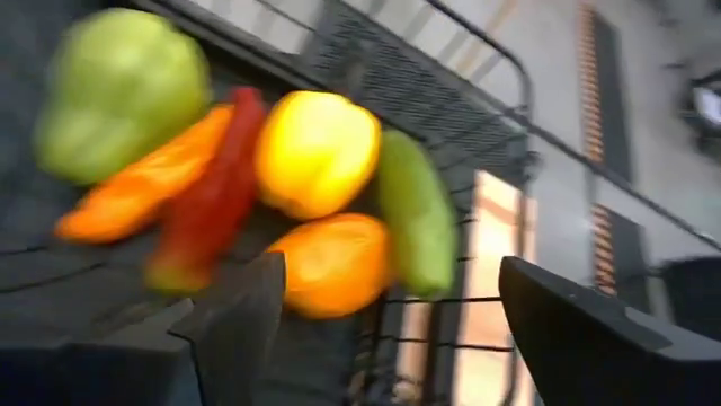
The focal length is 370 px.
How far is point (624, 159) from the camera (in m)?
2.40
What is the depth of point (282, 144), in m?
0.21
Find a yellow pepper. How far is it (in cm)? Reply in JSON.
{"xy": [316, 152], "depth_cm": 21.7}
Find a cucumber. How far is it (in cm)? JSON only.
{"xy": [417, 220], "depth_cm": 21.4}
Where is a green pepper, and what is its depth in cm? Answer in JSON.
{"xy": [118, 91], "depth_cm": 18.8}
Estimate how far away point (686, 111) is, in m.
3.12
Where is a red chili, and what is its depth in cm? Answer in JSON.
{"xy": [214, 185], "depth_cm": 20.2}
